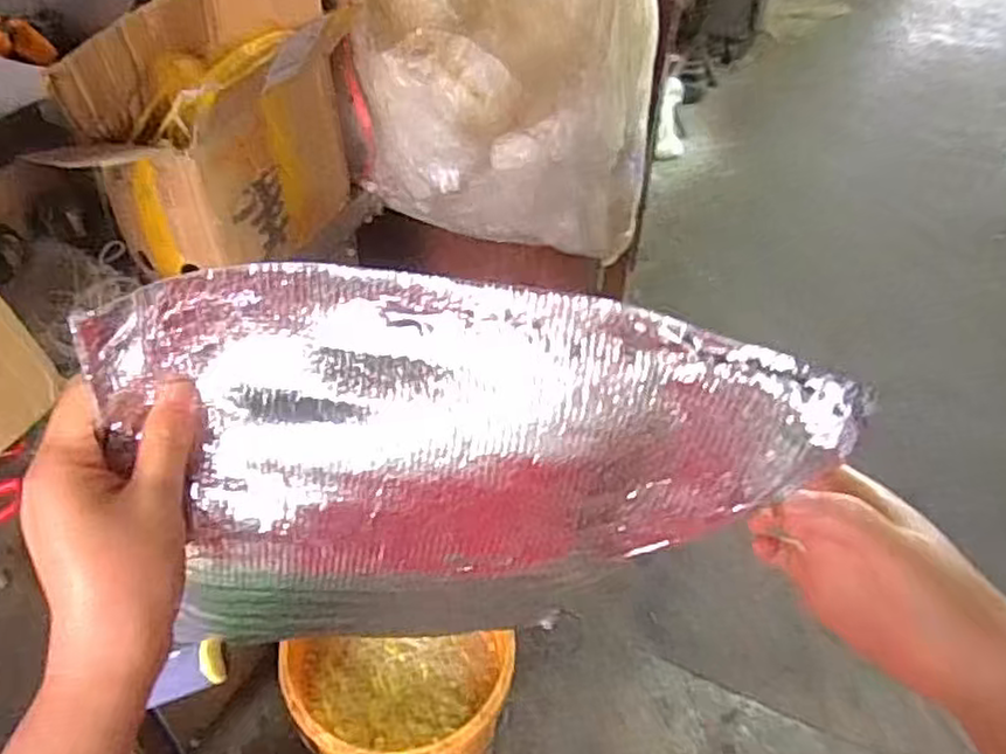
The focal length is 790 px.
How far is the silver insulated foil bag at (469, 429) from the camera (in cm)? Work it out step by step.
Edges: (101, 439), (868, 413)
True span ≈ 30.5 cm
Span in pixels = √((868 − 101)² + (439 − 413)²) = 767 px
Depth = focal length × true span ÷ span in pixels = 790 × 30.5 ÷ 767 = 31.4 cm
